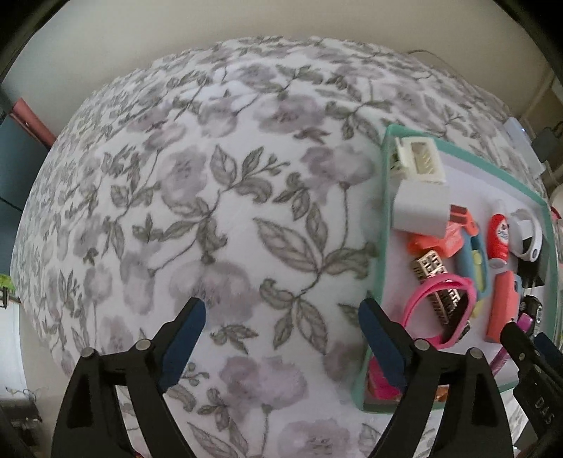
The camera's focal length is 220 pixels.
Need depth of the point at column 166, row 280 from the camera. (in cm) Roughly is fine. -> approx. 17 cm
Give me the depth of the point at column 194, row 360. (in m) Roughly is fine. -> approx. 0.15 m
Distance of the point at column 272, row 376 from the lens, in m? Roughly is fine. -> approx. 0.14 m
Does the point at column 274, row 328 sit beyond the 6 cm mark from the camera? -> yes
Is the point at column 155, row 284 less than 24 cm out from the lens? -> yes
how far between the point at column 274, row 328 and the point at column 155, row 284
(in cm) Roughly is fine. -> approx. 11 cm
